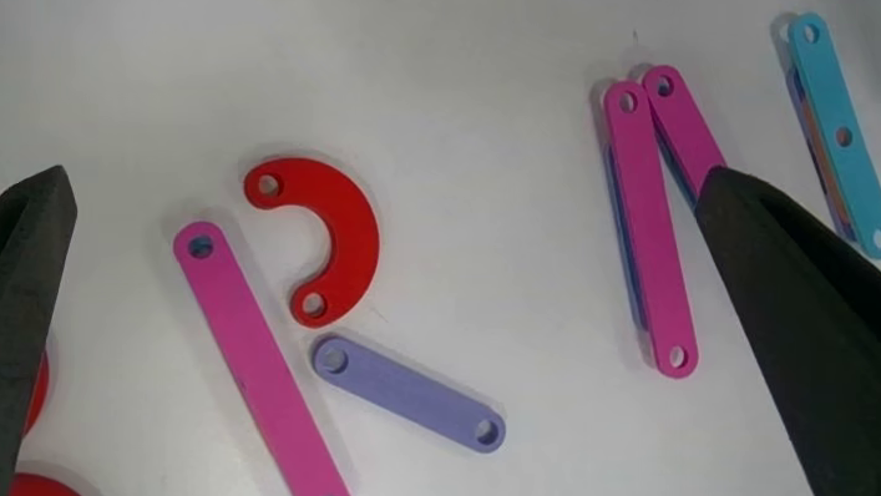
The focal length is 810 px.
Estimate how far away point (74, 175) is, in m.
0.306
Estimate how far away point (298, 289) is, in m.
0.319
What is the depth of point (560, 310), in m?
0.346
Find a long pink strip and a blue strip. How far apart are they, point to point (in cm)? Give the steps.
Long pink strip: at (628, 116), depth ~ 34.5 cm
Blue strip: at (816, 66), depth ~ 36.9 cm
Gap in the image plane ~ 10.1 cm
Depth gap = 36.9 - 34.5 = 2.4 cm
Total distance = sqrt(gap in the image plane**2 + depth gap**2) = sqrt(10.1**2 + 2.4**2) = 10.4 cm
